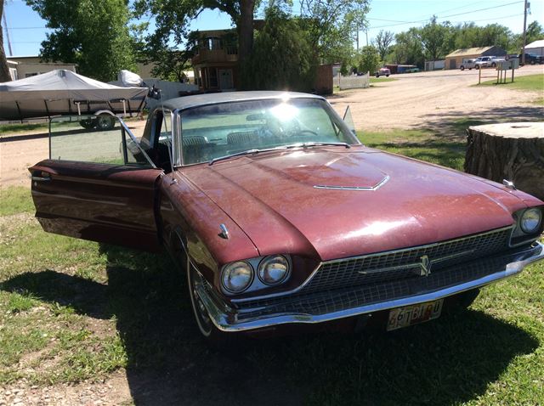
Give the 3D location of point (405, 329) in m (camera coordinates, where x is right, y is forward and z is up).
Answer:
(0.88, 3.09, -0.83)

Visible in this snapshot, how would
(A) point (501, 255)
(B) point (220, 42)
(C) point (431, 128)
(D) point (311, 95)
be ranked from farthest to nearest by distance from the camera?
(B) point (220, 42) → (C) point (431, 128) → (D) point (311, 95) → (A) point (501, 255)

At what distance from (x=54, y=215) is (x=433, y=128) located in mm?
10575

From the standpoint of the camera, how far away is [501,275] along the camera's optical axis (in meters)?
2.59

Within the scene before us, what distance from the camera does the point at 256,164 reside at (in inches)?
135

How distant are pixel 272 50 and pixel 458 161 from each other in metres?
21.9

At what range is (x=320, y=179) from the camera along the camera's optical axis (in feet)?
9.84

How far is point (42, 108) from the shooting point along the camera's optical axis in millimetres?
17625

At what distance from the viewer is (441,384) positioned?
253 centimetres

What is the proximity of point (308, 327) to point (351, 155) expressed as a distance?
1.70 m

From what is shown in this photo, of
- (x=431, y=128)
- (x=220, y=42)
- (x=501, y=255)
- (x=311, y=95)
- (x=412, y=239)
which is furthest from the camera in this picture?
(x=220, y=42)

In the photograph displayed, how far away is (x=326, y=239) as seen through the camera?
7.49 ft

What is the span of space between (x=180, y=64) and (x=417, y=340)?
4318cm

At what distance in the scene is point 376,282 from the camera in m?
2.41

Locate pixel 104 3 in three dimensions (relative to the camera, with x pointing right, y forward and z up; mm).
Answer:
(-11116, 31438, 13265)

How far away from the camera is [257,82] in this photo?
90.3 ft

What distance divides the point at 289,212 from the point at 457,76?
51.6 meters

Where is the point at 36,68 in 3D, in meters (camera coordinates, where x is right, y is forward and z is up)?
(-15.15, 30.34, 8.65)

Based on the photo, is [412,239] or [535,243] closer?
[412,239]

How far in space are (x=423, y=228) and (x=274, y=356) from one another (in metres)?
1.22

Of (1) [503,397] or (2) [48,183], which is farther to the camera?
(2) [48,183]

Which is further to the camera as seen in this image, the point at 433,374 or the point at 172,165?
the point at 172,165

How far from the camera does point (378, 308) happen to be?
2.29 meters
